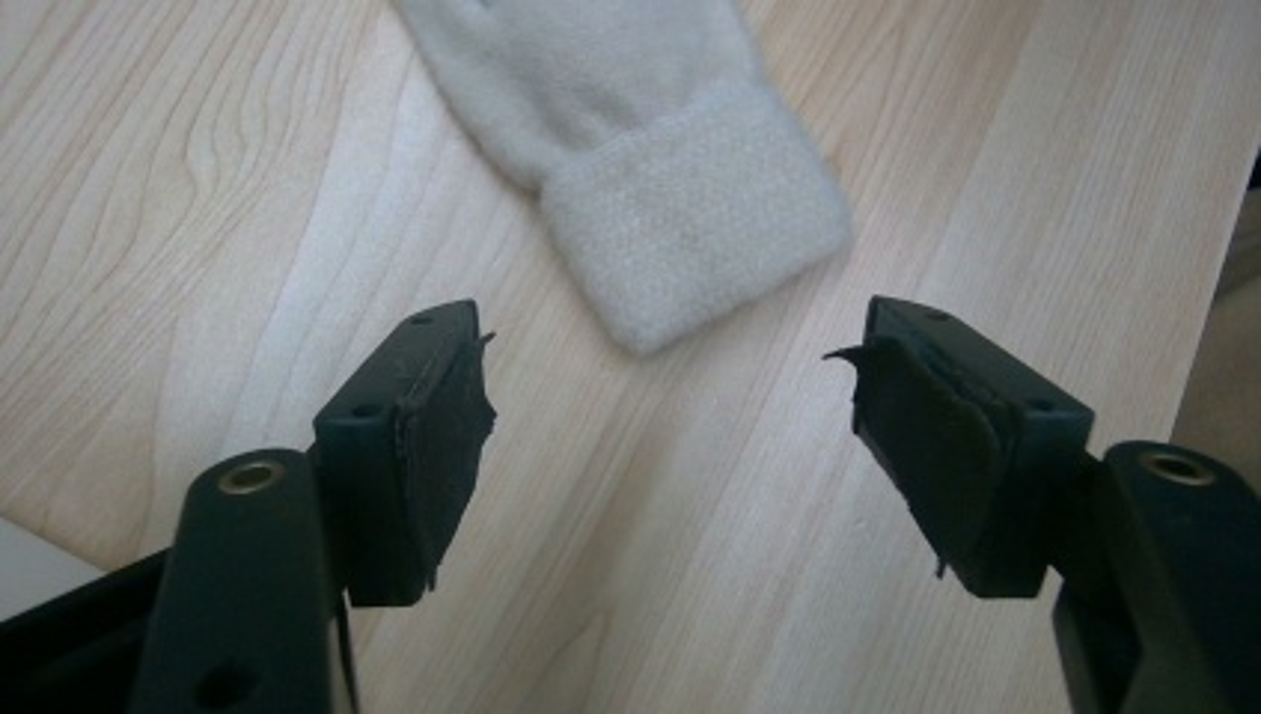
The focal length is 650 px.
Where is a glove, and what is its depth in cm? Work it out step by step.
Location: (614, 102)
Opposite edges: (519, 183), (753, 48)
Apparent span = sqrt((753 - 519)^2 + (183 - 48)^2) = 270 px
Physical span: about 7.2 cm
Depth = focal length * physical span / apparent span = 650 * 7.2 / 270 = 17.3 cm
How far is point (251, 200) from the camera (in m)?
0.174
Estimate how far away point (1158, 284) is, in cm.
19.0
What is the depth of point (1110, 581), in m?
0.065
